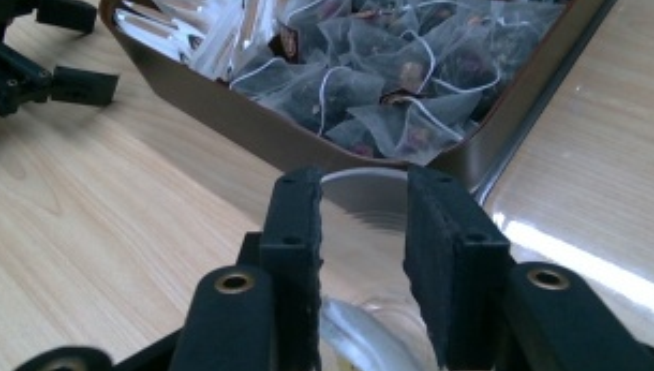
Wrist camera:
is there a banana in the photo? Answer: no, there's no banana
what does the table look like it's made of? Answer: light wood or wood laminate
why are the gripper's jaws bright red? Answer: they aren't red, the gripper's jaws are black.
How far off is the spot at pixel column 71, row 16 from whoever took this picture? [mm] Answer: 360 mm
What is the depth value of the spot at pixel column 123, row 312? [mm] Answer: 242 mm
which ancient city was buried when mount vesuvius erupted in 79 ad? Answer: pompeii was buried by that eruption, along with nearby towns like herculaneum.
